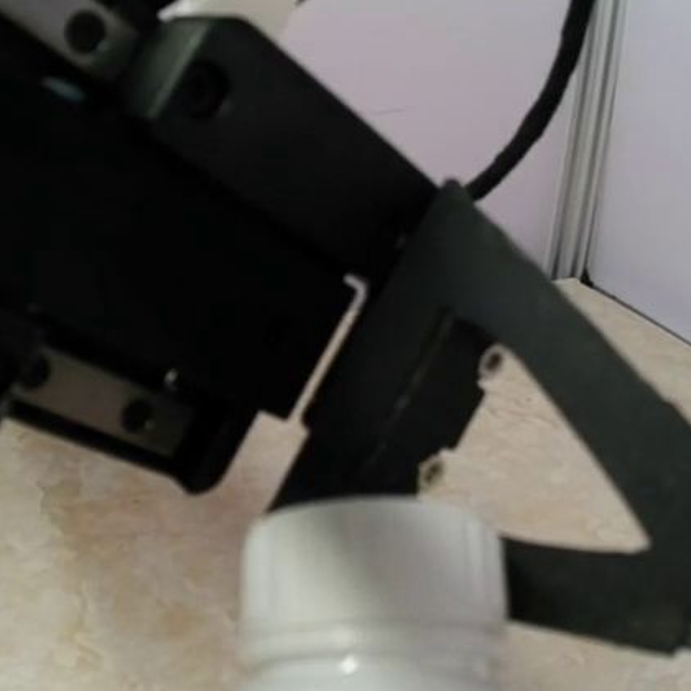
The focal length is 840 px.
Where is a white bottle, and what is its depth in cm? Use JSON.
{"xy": [375, 596], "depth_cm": 7.6}
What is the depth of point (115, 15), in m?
0.108
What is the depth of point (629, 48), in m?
0.827
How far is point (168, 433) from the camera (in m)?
0.134
